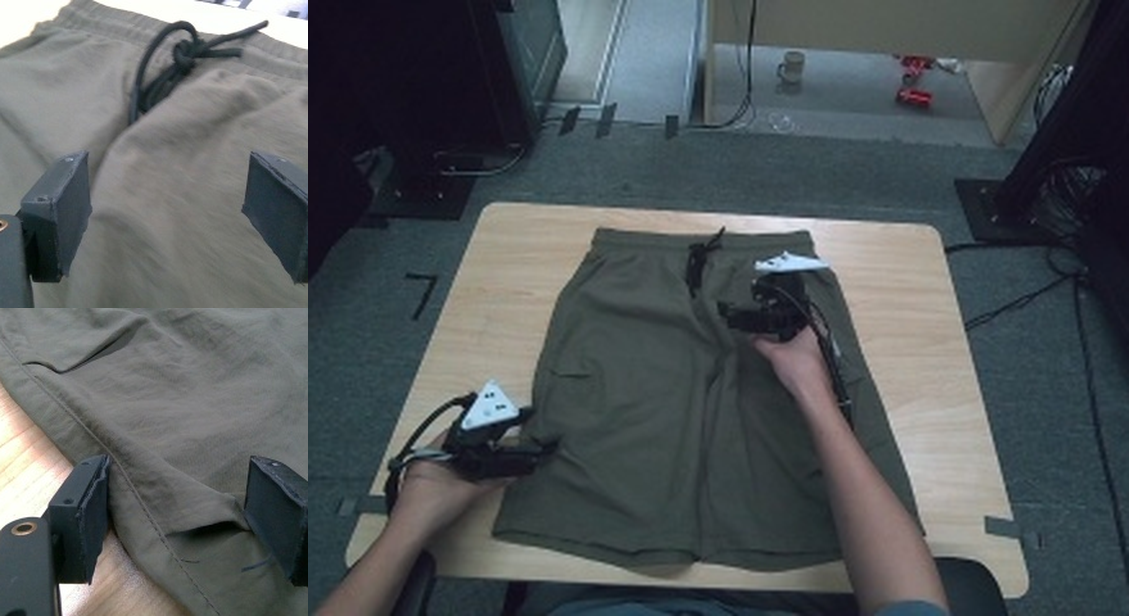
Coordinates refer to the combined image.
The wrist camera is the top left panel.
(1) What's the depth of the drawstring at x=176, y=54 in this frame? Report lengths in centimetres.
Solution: ~24.0 cm.
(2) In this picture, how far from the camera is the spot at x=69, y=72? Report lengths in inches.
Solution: ~10.6 in.
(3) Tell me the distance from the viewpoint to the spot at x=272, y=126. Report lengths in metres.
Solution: ~0.196 m.
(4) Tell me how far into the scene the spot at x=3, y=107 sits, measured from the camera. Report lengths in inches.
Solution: ~10.0 in.
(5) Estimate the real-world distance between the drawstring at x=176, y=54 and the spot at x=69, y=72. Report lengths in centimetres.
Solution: ~10.6 cm.
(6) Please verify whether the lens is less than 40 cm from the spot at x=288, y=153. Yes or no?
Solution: Yes.
